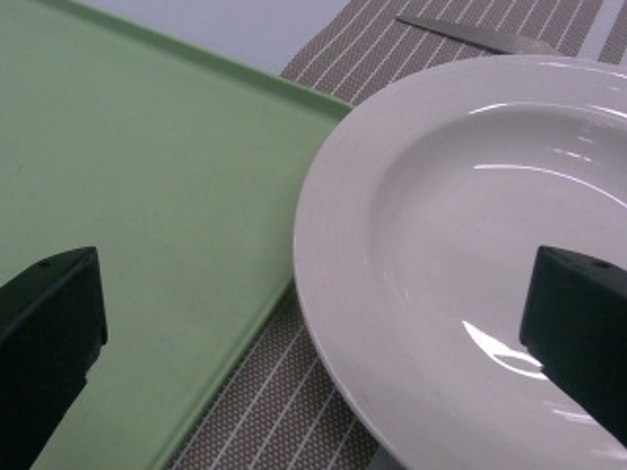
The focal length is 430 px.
In the actual world, pixel (59, 40) is how far from pixel (185, 296) in meters? Tell me briefly. -> Straight line: 0.237 metres.
In the actual world, pixel (100, 234) is how far from pixel (539, 423) in meters? Tell me briefly. -> Straight line: 0.212 metres.
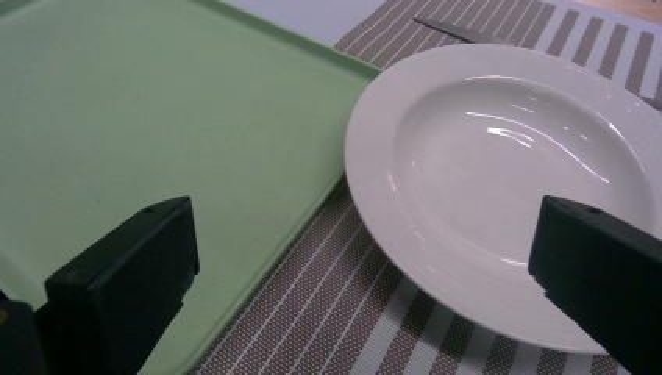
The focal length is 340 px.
In the actual world, pixel (542, 253) is how far from pixel (323, 219) in meters? Tell me briefly. -> Straight line: 0.141 metres.
In the actual world, pixel (397, 77) is how far from pixel (242, 58) in meters? Tell me briefly. -> Straight line: 0.141 metres.
